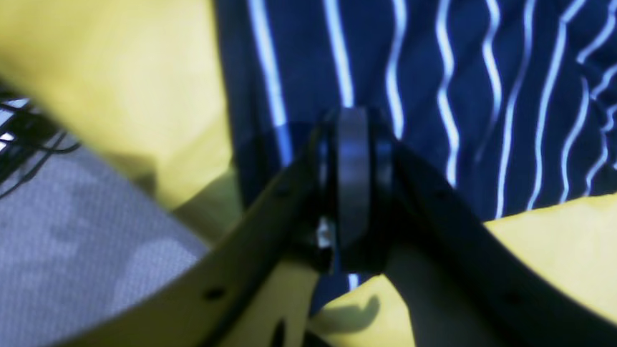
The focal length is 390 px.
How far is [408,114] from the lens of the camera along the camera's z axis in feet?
0.512

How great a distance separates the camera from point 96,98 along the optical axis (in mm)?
118

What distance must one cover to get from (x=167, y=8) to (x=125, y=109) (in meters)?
0.032

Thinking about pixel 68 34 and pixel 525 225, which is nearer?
pixel 68 34

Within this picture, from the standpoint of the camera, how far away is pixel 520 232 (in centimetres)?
20.3

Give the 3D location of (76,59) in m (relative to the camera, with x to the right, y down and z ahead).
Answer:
(-0.063, -0.032, 0.114)

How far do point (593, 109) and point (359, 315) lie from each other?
0.180 meters

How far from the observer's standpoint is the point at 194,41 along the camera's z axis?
0.399 ft

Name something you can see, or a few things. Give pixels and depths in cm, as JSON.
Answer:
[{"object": "shirt", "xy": [471, 34], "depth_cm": 16.0}]

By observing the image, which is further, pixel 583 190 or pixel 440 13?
pixel 583 190

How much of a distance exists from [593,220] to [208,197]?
240 millimetres

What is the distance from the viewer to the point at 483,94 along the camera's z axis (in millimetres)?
169

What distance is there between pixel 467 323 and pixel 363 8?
0.114m

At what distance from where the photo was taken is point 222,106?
12.9 cm

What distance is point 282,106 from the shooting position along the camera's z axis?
13.5 centimetres

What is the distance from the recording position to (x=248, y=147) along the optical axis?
13.5cm

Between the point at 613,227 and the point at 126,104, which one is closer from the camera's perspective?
the point at 126,104

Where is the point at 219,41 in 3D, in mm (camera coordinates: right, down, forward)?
(-27, -41, 124)
